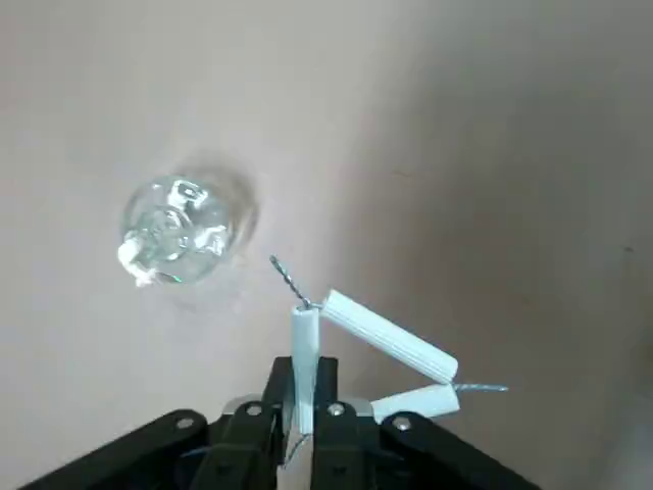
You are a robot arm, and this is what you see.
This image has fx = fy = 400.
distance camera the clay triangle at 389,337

approximately 5.7in

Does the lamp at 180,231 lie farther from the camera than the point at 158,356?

nope

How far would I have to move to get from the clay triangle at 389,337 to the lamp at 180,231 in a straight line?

approximately 7.3in

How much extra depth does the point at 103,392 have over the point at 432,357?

approximately 8.9in

